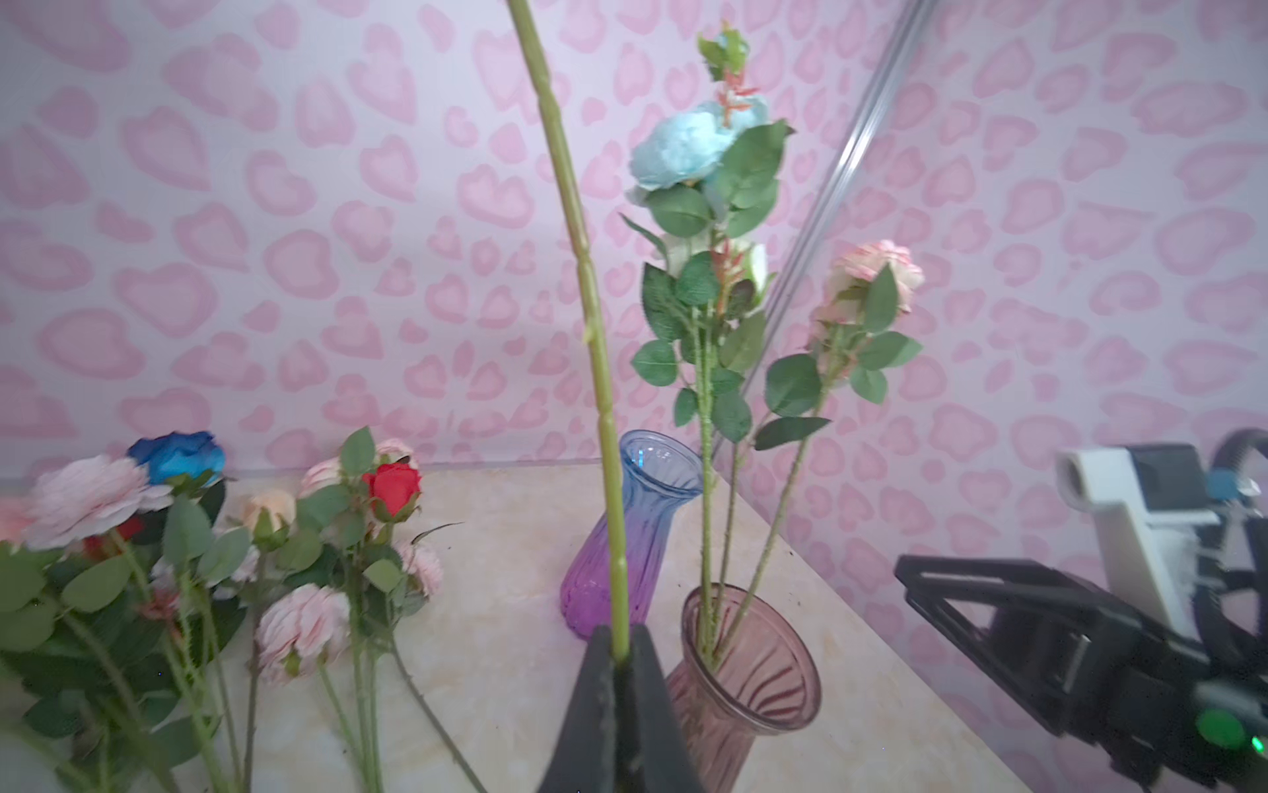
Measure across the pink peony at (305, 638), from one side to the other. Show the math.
Actual size ≈ 6.1 cm
Opposite edges: (279, 600), (322, 662)
Size in the image = √((322 - 279)² + (662 - 600)²) = 75 px
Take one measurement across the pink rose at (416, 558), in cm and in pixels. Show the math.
Actual size ≈ 6.3 cm
Opposite edges: (399, 538), (440, 586)
Size in the image = √((440 - 399)² + (586 - 538)²) = 63 px
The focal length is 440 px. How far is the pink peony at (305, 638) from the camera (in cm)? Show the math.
Distance from the camera = focal length · actual size / size in the image = 440 · 6.1 / 75 = 35.8 cm
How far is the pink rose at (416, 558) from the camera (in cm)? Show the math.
Distance from the camera = focal length · actual size / size in the image = 440 · 6.3 / 63 = 44.0 cm
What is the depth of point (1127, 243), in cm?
55.8
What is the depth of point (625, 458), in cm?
43.8
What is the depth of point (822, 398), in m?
0.358
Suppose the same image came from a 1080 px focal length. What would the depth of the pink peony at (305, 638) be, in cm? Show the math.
Distance from the camera = focal length · actual size / size in the image = 1080 · 6.1 / 75 = 87.8 cm
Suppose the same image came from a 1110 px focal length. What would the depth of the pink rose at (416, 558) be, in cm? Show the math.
Distance from the camera = focal length · actual size / size in the image = 1110 · 6.3 / 63 = 111.0 cm
